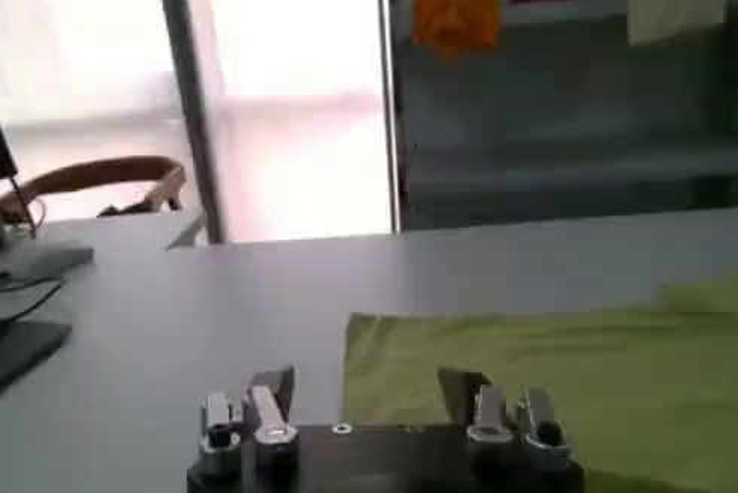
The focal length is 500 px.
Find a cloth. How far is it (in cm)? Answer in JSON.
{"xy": [677, 2], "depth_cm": 102.9}
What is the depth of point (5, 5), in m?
1.72
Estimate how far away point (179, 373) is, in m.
0.41
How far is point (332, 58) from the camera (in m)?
1.66
